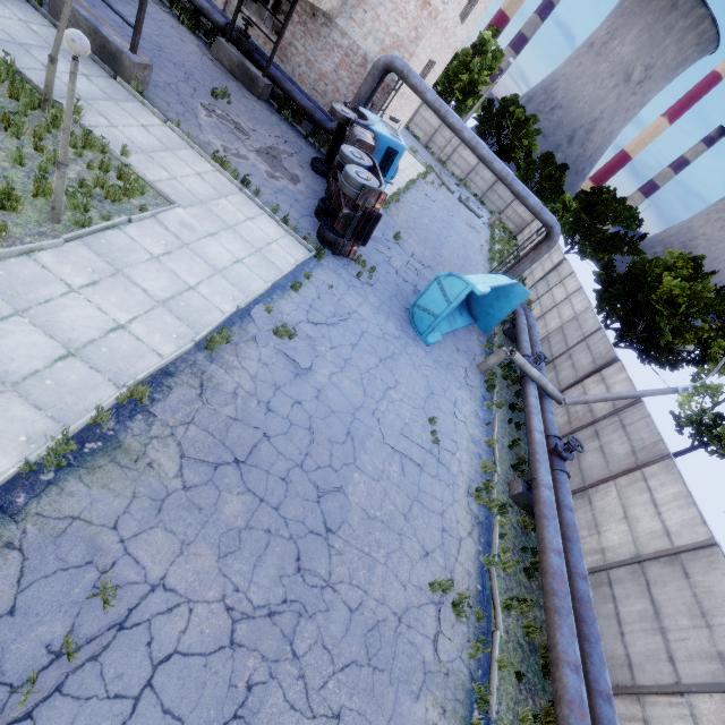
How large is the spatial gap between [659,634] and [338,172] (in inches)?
685

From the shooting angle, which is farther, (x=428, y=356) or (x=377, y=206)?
(x=428, y=356)

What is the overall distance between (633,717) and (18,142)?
18561 millimetres

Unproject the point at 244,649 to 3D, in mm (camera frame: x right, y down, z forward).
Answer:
(-1690, 4100, 5176)

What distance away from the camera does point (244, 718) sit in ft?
15.6

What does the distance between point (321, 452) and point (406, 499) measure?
2477mm

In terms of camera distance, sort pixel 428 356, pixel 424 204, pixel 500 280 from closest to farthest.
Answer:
pixel 428 356 < pixel 500 280 < pixel 424 204

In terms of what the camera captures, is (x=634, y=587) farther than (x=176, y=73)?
No

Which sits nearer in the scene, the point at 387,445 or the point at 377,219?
the point at 387,445

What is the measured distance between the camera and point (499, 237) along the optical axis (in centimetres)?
3616

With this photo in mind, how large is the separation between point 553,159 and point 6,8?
45.7 metres

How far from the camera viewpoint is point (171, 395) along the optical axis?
21.6 ft

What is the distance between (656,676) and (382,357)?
1010 cm

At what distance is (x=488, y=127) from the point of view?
43.1 m

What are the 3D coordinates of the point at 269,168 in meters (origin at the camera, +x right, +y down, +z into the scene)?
(-3.70, -7.68, 14.34)

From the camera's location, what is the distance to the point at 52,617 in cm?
425

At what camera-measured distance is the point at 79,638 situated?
169 inches

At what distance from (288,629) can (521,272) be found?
19346 millimetres

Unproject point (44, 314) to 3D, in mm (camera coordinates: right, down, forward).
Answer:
(-5372, -814, 6129)

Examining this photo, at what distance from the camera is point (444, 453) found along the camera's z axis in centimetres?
1060

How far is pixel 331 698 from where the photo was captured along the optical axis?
216 inches

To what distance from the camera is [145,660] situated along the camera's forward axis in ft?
14.8

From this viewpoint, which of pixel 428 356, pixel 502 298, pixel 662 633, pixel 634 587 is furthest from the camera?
pixel 502 298
